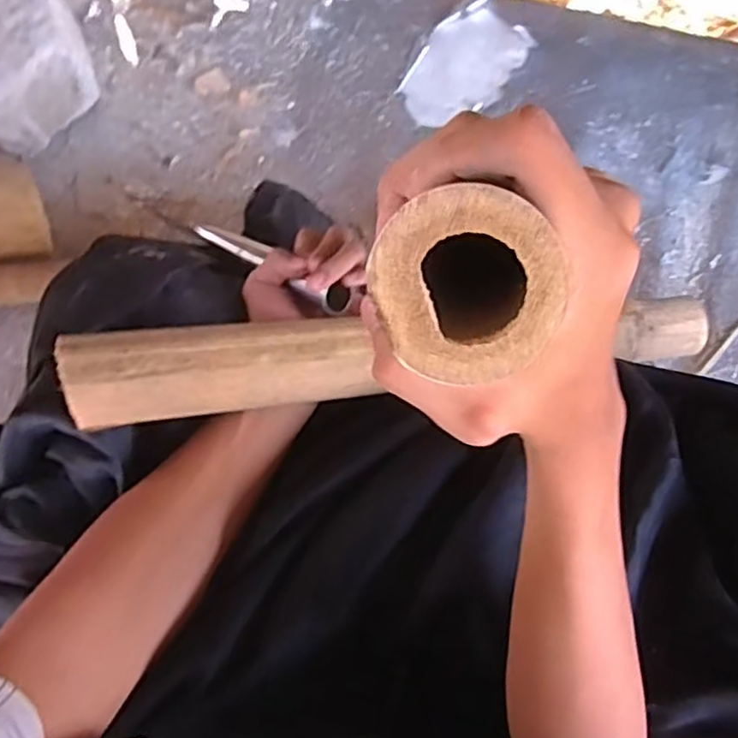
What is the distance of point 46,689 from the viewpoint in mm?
382

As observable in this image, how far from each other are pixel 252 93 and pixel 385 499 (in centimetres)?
51.3

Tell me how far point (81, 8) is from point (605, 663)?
84.8 centimetres

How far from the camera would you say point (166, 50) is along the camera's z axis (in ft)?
2.67

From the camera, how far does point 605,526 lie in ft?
1.02

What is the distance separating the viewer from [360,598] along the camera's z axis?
0.44 meters

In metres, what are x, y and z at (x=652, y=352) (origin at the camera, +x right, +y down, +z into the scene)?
(0.261, -0.012, 0.588)

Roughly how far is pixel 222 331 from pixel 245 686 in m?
0.24

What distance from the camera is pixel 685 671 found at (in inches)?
14.73

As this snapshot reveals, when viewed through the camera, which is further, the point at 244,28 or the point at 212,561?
the point at 244,28

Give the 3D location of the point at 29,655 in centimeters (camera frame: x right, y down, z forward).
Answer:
(-18.2, 16.2, 39.3)

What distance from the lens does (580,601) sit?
31.0 centimetres

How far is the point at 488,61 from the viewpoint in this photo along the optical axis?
76.5cm

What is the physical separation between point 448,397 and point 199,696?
295 millimetres

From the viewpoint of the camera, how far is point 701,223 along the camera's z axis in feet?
2.21

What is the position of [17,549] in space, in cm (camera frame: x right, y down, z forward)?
(-21.9, 12.0, 46.5)

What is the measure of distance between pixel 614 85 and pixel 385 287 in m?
0.64

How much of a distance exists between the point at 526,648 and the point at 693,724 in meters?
0.13

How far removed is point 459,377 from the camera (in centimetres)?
21.4
